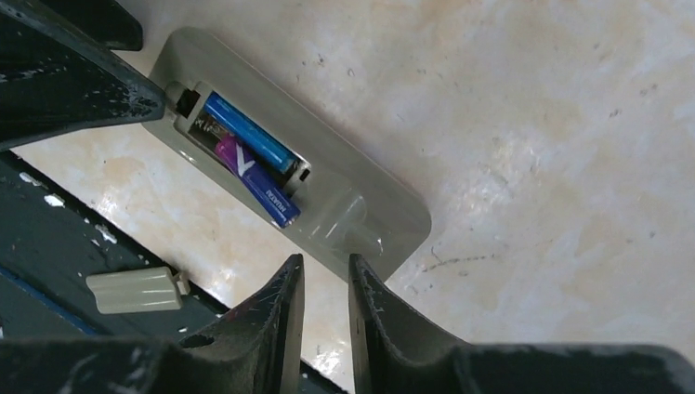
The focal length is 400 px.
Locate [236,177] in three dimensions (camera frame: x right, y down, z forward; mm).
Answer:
(-45, -8, 162)

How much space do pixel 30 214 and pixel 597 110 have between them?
276 mm

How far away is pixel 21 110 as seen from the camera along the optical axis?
4.76 inches

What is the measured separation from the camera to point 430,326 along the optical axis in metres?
0.082

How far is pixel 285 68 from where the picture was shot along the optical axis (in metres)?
0.170

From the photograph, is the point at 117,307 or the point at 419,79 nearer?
the point at 419,79

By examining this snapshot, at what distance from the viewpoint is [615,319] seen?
18.2 cm

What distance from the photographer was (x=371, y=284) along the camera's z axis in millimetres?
108

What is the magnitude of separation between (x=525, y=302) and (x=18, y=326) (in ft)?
0.915

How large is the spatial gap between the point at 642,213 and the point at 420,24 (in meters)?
0.120

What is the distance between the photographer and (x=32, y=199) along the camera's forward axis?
206 millimetres

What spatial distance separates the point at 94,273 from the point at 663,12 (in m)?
0.283

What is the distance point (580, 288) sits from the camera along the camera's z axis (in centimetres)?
18.0

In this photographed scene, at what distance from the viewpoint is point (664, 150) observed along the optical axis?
15.9cm

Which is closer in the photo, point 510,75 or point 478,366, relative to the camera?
point 478,366

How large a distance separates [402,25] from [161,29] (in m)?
0.104

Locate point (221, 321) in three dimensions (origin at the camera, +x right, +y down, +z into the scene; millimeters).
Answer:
(-27, 26, 84)

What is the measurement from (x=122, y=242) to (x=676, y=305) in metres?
0.266

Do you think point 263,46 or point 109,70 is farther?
point 263,46

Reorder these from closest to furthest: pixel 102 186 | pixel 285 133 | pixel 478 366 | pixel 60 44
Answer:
pixel 478 366 < pixel 60 44 < pixel 285 133 < pixel 102 186

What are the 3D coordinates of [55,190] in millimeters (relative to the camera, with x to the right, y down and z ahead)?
(-153, -3, 205)

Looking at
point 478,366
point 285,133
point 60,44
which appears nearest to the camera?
point 478,366

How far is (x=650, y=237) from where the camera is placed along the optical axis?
0.170 m
